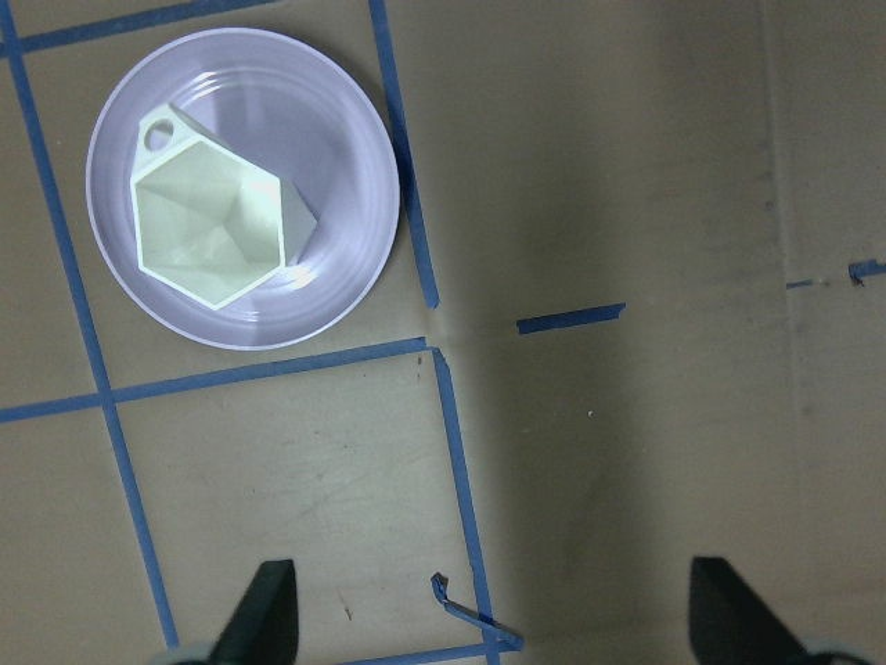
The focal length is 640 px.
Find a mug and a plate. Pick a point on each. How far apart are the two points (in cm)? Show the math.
Mug: at (209, 229), depth: about 40.8 cm
Plate: at (339, 255), depth: about 42.9 cm
Gap in the image plane: about 8.1 cm
Depth gap = 42.9 - 40.8 = 2.1 cm
Total distance = sqrt(gap in the image plane^2 + depth gap^2) = sqrt(8.1^2 + 2.1^2) = 8.4 cm
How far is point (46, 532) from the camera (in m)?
0.48
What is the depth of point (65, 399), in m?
0.46
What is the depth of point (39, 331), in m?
0.45
